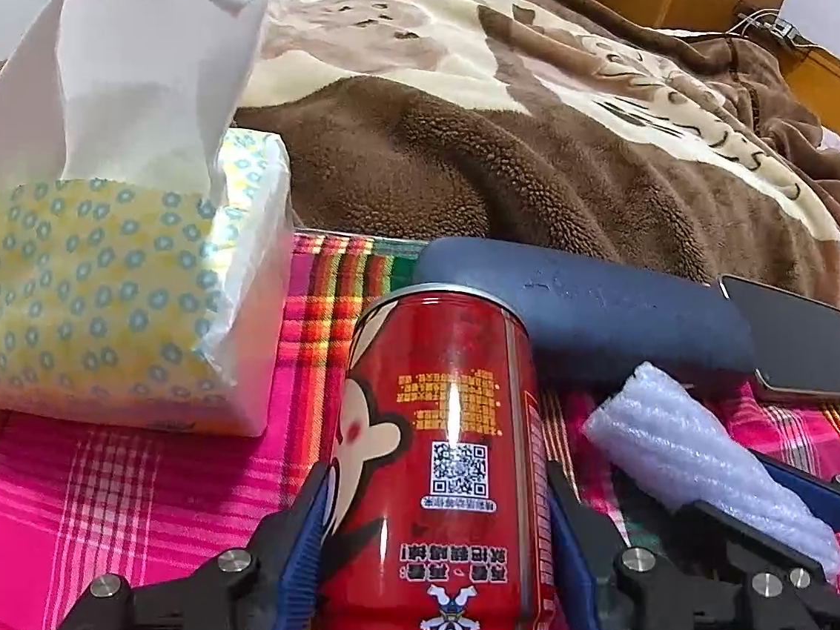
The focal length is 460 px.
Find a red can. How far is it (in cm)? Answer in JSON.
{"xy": [437, 525], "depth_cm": 8.2}
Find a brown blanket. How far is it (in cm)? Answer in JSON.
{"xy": [434, 99], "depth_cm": 29.1}
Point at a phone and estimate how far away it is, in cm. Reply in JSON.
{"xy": [812, 357], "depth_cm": 19.2}
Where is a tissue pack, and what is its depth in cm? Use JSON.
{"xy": [92, 300], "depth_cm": 8.5}
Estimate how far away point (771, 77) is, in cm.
90.8
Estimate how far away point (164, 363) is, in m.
0.09
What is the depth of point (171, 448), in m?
0.12
